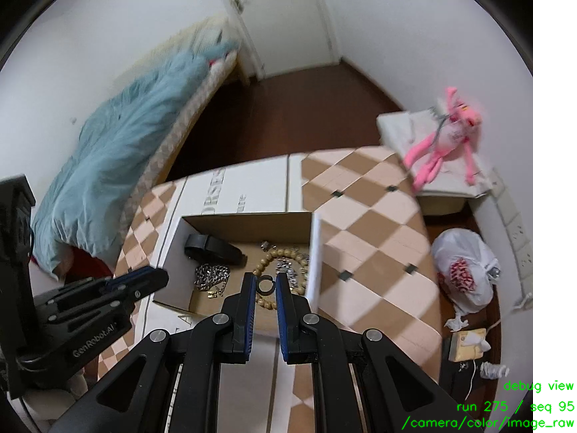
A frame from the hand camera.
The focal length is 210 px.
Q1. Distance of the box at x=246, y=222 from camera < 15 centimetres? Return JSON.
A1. {"answer": false}

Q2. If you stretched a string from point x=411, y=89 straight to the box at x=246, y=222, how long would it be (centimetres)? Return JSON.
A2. {"answer_cm": 111.0}

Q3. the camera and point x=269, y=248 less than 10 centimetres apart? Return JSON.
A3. {"answer": false}

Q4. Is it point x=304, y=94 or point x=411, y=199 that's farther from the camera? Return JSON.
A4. {"answer": "point x=304, y=94"}

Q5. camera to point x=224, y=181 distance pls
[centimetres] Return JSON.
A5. {"answer_cm": 37.3}

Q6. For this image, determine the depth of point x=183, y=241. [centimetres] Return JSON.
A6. {"answer_cm": 25.8}

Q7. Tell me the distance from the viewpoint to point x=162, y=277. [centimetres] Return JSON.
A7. {"answer_cm": 15.7}

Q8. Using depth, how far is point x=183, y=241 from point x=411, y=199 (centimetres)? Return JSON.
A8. {"answer_cm": 32.3}

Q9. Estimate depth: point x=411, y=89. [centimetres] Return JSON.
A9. {"answer_cm": 65.8}

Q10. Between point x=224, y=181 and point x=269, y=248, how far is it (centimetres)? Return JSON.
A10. {"answer_cm": 17.4}

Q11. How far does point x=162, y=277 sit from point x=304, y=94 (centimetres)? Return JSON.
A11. {"answer_cm": 166.6}

